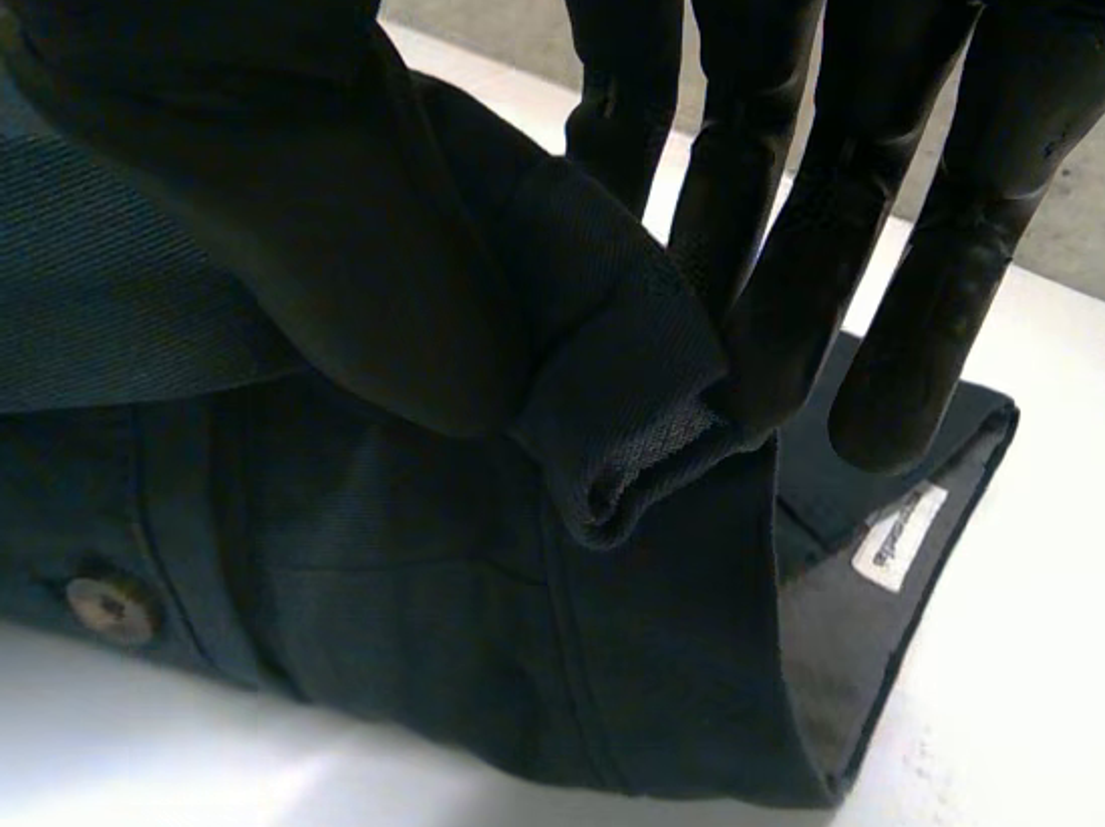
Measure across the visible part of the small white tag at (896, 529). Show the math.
True span ≈ 1.6 cm
Edge pixels: (878, 520), (921, 542)
Span in the image = √((921 − 878)² + (542 − 520)²) = 48 px
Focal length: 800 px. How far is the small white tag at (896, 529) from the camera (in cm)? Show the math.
Depth = focal length × true span ÷ span in the image = 800 × 1.6 ÷ 48 = 26.7 cm
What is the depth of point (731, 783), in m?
0.16
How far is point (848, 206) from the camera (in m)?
0.12
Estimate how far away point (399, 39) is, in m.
0.79
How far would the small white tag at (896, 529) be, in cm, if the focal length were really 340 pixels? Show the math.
Depth = focal length × true span ÷ span in the image = 340 × 1.6 ÷ 48 = 11.3 cm
